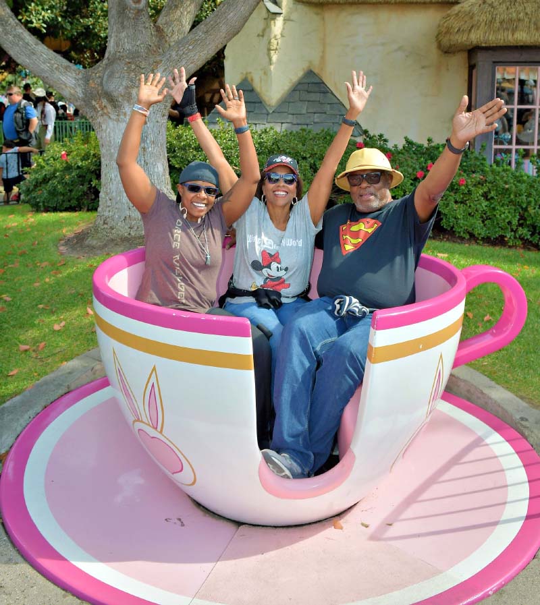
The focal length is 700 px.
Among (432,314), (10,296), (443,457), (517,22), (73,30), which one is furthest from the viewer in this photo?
(73,30)

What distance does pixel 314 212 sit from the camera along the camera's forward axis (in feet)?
12.1

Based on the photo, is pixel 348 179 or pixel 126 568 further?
pixel 348 179

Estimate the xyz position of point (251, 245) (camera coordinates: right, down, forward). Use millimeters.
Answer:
(-98, -299, 3670)

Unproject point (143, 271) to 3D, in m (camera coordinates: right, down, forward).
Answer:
(-0.66, -0.16, 3.62)

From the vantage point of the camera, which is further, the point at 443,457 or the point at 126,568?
the point at 443,457

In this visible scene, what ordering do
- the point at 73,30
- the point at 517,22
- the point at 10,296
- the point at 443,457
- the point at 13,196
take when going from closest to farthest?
the point at 443,457, the point at 10,296, the point at 517,22, the point at 13,196, the point at 73,30

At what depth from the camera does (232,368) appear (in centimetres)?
240

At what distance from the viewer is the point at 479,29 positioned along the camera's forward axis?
9.21 m

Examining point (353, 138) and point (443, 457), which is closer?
point (443, 457)

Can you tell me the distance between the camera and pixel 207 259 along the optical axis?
3.49 meters

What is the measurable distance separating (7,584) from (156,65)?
18.5 ft

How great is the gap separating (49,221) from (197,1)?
3253 millimetres

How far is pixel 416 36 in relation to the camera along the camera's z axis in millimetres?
10117

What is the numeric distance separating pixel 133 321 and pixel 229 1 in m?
5.36

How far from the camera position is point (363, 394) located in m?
2.58

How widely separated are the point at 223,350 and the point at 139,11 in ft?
19.0

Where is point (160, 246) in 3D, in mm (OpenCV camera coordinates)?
(-540, -276, 3428)

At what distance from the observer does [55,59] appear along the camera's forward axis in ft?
23.7

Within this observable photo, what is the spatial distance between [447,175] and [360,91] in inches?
26.1

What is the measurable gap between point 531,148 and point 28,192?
7.58 meters

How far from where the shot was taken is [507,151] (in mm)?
10781

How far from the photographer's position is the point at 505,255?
7020 mm
